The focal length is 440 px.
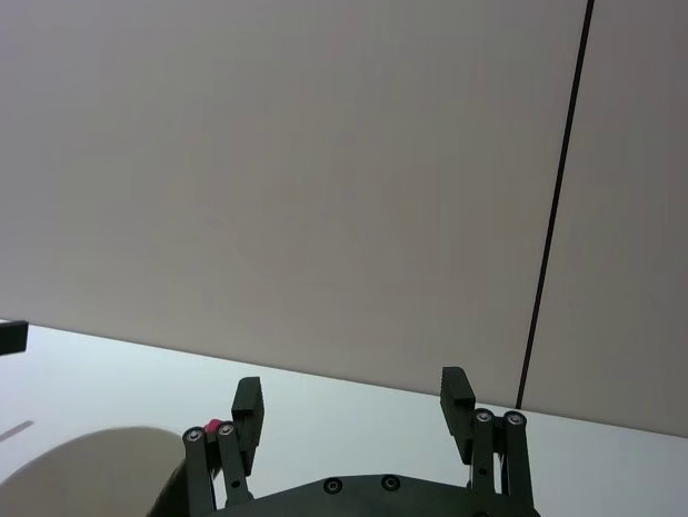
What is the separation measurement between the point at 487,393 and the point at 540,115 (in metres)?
0.276

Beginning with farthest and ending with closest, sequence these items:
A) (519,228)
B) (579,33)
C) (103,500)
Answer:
(519,228) → (579,33) → (103,500)

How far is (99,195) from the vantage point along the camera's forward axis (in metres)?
0.481

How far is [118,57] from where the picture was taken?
41.3cm

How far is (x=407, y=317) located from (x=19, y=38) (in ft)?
1.504

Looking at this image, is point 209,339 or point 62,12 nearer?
point 62,12

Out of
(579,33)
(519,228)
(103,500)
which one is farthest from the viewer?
(519,228)

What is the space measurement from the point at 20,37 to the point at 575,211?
1.750ft

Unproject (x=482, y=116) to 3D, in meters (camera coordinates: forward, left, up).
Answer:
(0.357, -0.114, 0.117)

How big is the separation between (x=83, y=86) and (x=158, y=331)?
0.904 feet

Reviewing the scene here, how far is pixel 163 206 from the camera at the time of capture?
1.550 ft

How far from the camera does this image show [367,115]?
1.256 ft

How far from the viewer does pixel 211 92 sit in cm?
41.4

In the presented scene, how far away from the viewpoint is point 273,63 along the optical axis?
1.266 ft

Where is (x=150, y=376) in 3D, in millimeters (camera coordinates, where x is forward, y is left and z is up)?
(462, 205, -125)

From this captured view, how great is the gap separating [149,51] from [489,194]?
1.124 feet

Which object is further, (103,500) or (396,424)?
(396,424)

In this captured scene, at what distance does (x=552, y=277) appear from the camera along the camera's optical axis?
0.400 meters

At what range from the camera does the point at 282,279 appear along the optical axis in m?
0.466

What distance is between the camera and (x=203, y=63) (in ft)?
1.321

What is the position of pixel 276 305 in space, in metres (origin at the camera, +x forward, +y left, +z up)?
(0.476, 0.074, -0.051)

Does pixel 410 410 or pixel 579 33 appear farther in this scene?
pixel 410 410

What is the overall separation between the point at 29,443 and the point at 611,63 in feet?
1.851
